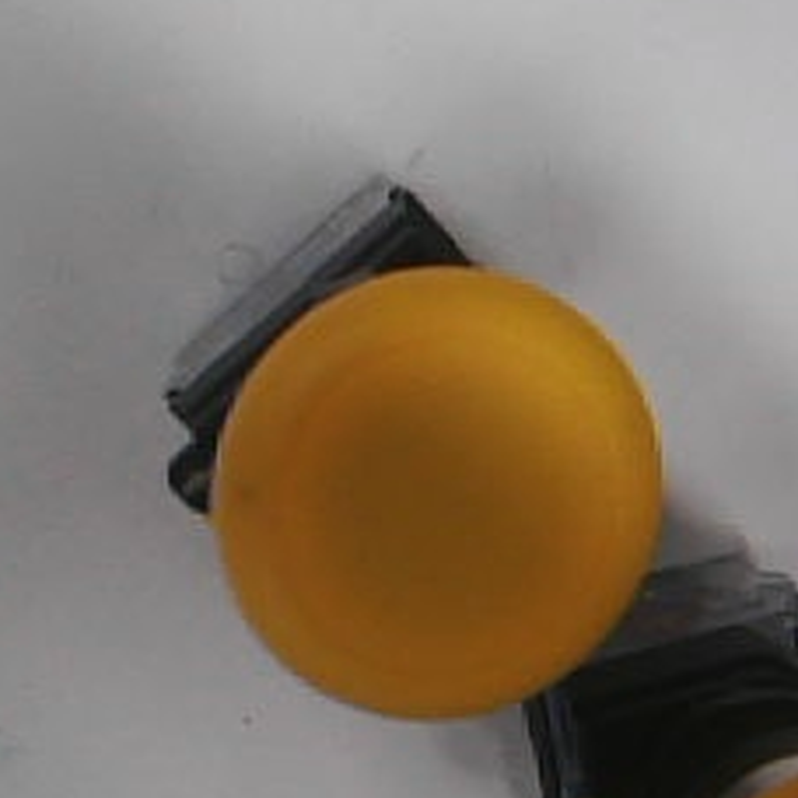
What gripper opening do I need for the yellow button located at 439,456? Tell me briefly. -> About 0.039 meters across.
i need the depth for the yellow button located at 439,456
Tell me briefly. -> About 0.146 meters from the camera.
